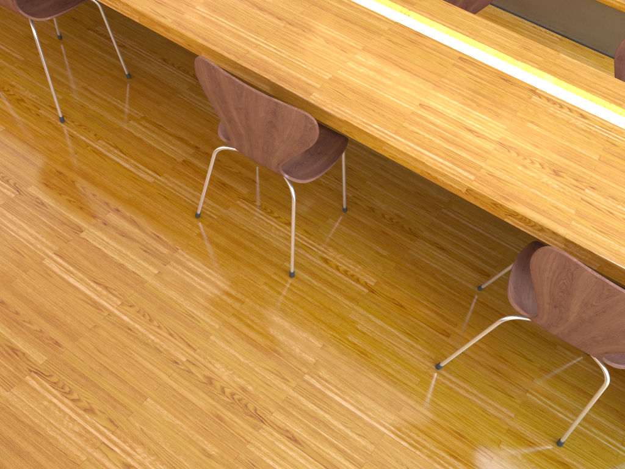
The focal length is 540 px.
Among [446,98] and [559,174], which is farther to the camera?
[446,98]

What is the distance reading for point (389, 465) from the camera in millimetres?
1524

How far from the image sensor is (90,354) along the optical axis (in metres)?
1.60

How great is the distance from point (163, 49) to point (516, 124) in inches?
65.5

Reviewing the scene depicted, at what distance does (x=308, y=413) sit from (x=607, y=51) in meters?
3.22

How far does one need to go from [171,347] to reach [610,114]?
1.52 m

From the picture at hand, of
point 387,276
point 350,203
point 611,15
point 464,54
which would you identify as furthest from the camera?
point 611,15

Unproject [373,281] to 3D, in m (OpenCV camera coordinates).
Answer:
(0.21, 0.16, 1.88)

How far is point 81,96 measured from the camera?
223 centimetres

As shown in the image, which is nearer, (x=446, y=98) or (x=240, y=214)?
(x=446, y=98)

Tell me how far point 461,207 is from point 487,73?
0.62 m

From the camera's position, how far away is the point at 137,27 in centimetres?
255

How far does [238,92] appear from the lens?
137 centimetres

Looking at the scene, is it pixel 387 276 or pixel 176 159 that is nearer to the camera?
pixel 387 276

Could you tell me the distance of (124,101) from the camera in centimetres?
224

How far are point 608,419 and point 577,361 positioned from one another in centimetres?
19

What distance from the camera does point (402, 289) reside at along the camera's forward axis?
188 centimetres

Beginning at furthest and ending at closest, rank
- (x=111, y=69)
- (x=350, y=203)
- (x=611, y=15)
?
(x=611, y=15) → (x=111, y=69) → (x=350, y=203)

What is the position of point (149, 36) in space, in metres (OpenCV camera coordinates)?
(-0.76, -0.92, 2.52)

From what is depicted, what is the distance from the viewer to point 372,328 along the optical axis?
1.77 m

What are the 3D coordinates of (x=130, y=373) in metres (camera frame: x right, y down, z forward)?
(-0.53, 0.41, 1.58)

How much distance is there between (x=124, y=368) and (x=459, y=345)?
1.05 m

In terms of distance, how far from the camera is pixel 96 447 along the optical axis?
57.1 inches
